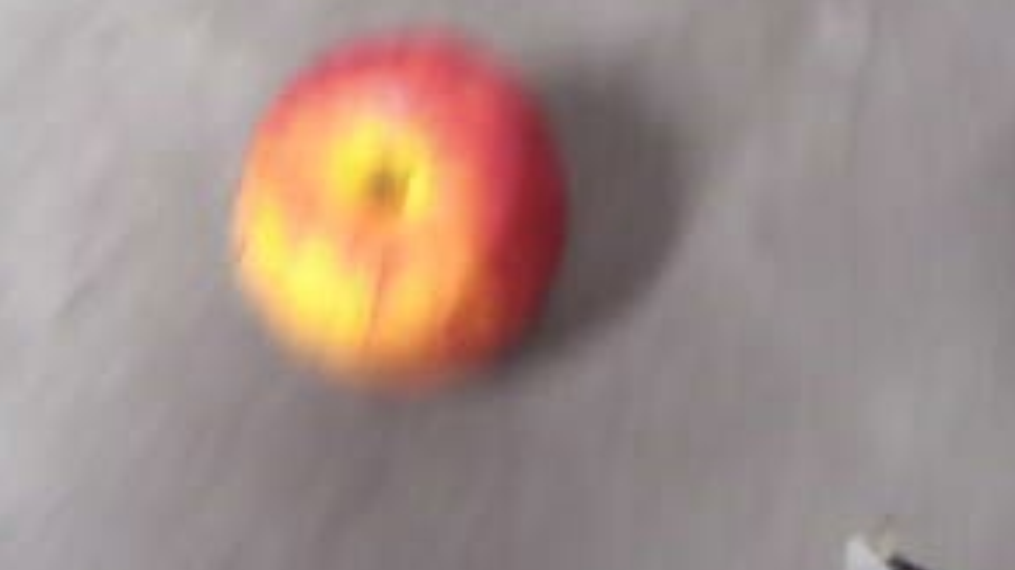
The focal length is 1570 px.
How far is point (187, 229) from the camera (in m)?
0.41
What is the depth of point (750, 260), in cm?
35.3
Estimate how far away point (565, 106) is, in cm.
38.3
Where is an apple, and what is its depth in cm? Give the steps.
Pixel: (404, 211)
Edge pixels: (400, 36), (400, 386)
Span in the image = 386 - 36 = 350 px
Physical span: about 7.5 cm
Depth = focal length * physical span / span in the image = 1570 * 7.5 / 350 = 33.6 cm
